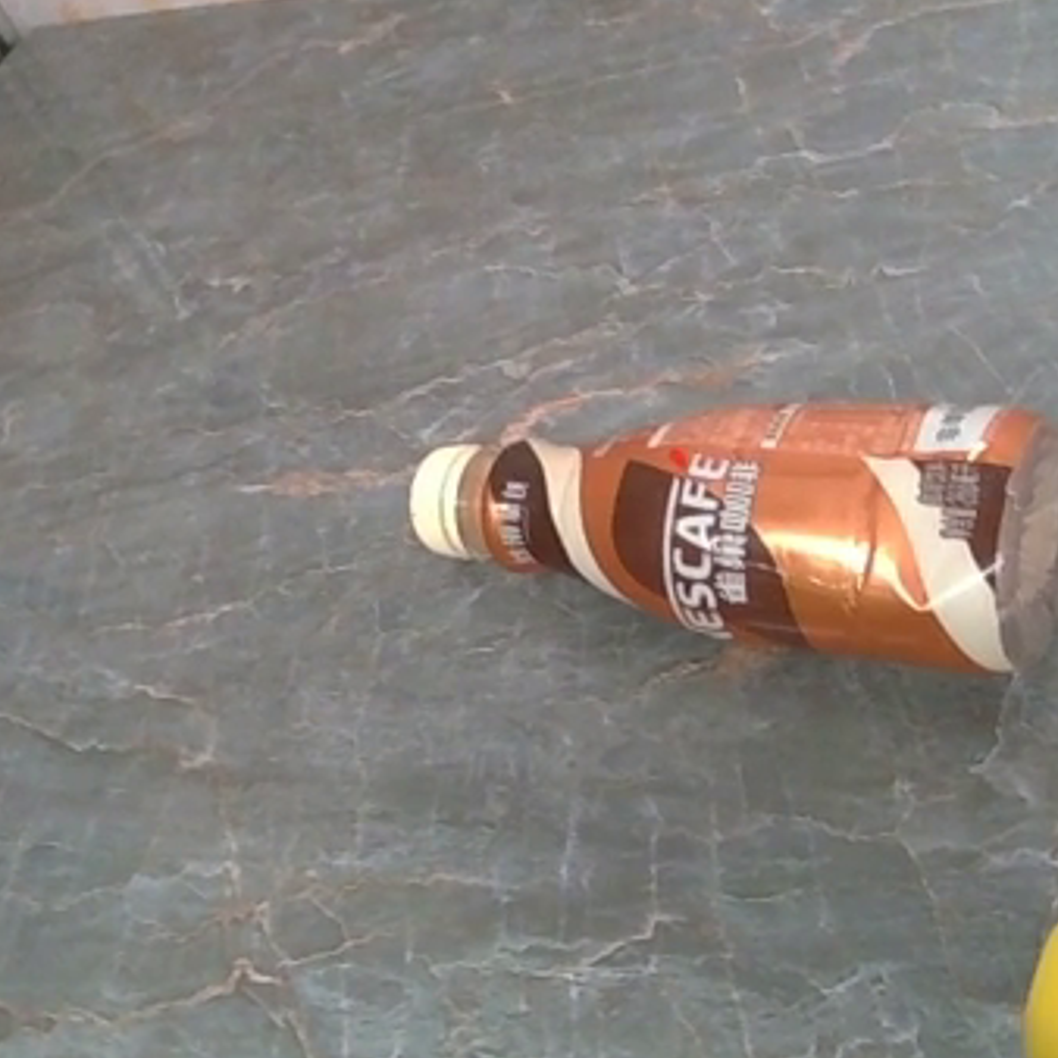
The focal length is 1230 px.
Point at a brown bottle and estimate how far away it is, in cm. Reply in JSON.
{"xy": [806, 524], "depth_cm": 25.9}
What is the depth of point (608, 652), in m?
0.328
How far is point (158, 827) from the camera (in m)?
0.345
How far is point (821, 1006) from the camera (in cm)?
25.6
